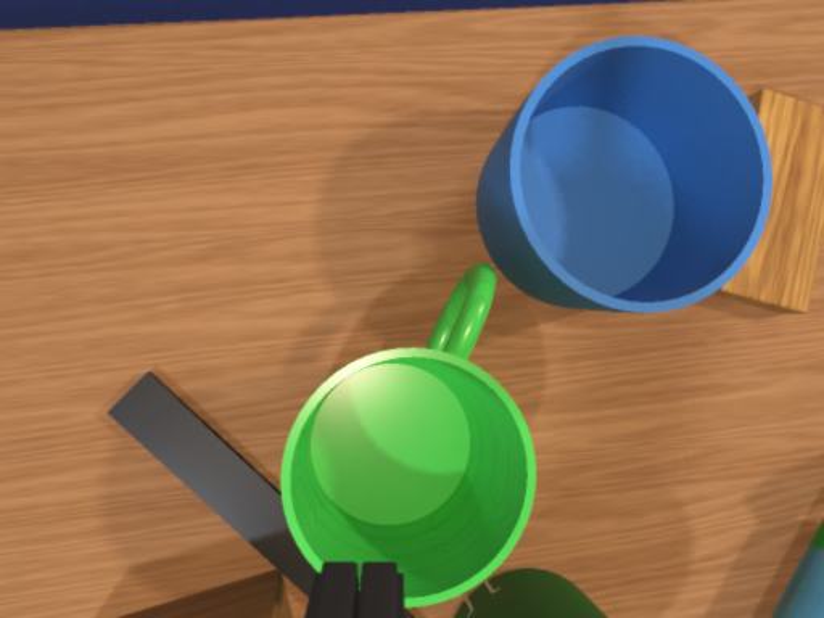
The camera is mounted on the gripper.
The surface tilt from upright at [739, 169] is 2 deg.
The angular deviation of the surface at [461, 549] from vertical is 4 deg.
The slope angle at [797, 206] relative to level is 0 deg.
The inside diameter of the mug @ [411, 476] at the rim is 0.083 metres.
